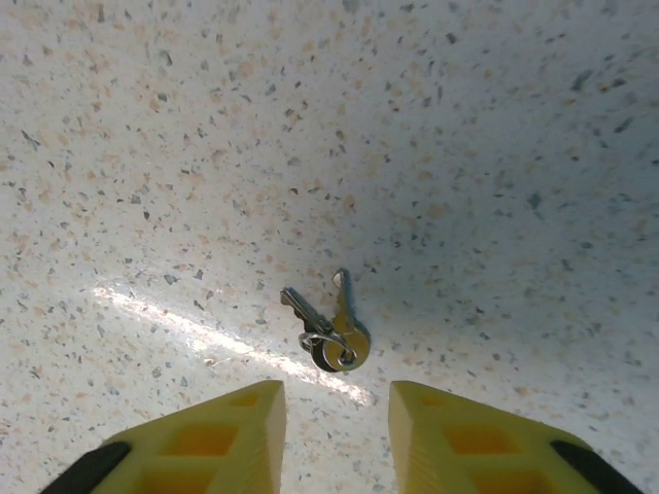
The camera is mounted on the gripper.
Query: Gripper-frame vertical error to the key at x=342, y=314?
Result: 1 millimetre up
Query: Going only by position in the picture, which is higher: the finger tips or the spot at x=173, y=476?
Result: the finger tips
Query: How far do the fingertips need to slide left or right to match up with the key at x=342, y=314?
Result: 2 millimetres right
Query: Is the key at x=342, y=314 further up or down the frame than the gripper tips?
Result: up
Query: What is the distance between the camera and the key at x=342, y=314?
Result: 122 millimetres
